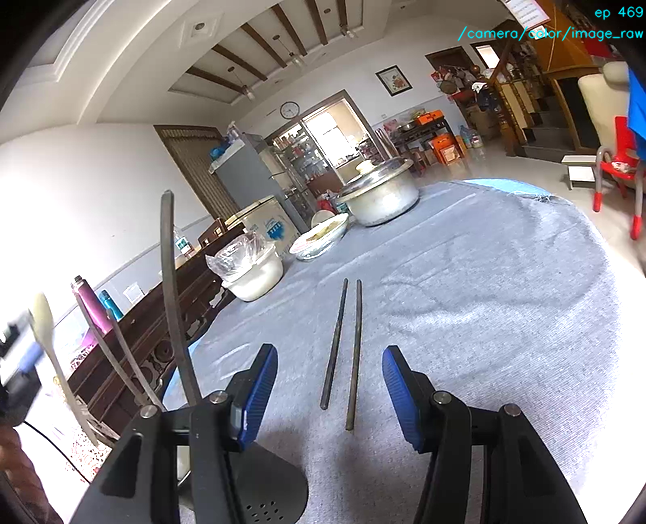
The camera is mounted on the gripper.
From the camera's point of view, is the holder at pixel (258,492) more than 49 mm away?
yes

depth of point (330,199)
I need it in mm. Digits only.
4266

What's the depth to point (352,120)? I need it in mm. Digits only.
3999

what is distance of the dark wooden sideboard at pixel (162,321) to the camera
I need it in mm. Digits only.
566

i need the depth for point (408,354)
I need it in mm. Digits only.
216

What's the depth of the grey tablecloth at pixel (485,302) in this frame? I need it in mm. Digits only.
204

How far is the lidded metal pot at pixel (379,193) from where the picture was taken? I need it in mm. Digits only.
512

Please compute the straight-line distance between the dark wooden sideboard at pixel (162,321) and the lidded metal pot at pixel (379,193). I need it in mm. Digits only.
645

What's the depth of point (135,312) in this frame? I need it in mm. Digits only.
496

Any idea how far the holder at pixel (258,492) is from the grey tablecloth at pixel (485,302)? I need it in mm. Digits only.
245

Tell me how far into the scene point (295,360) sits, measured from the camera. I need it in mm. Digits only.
312

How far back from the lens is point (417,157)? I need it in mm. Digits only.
3717

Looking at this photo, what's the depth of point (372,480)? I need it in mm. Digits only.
131

